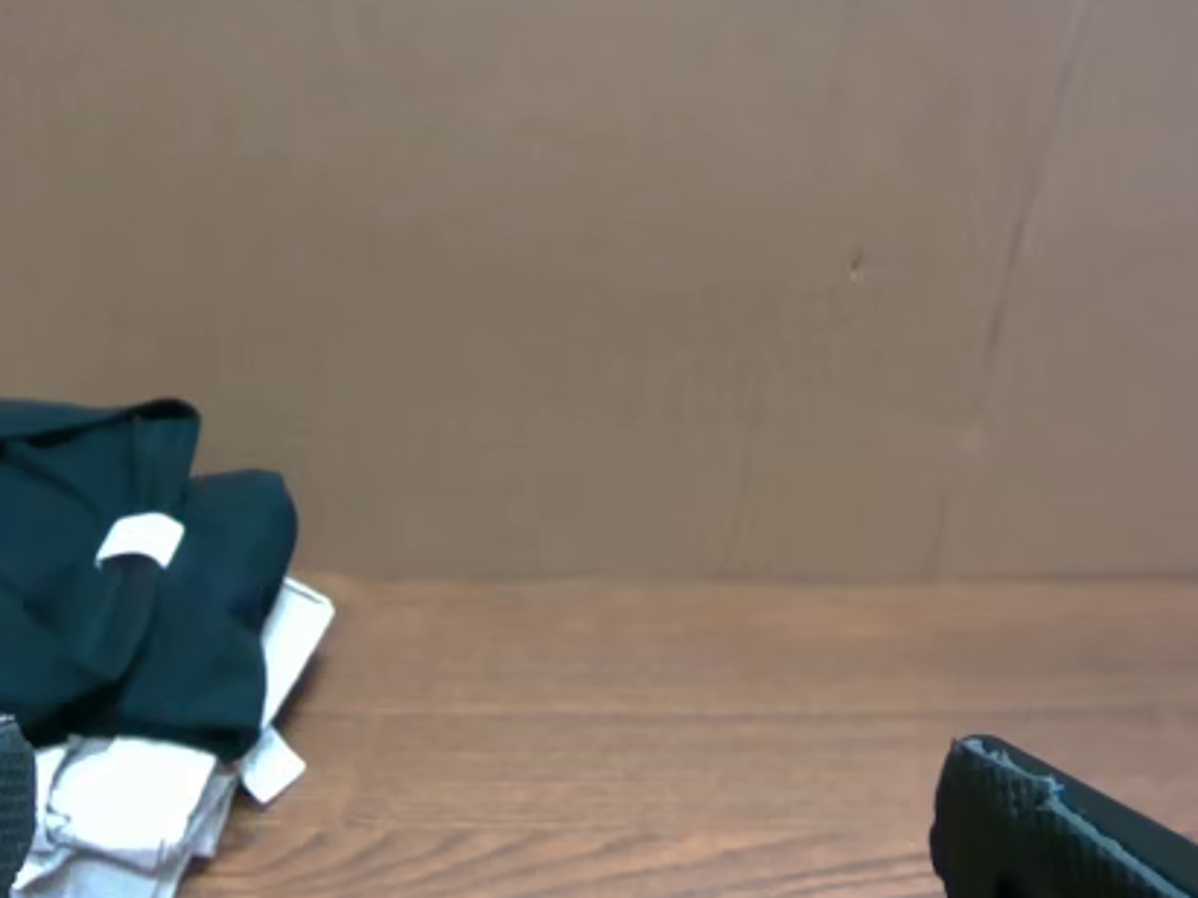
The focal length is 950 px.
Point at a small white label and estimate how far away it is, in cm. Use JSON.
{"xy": [150, 535], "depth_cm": 42.6}
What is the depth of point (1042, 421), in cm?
62.9
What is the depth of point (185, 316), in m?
0.574
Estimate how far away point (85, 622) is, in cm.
37.5
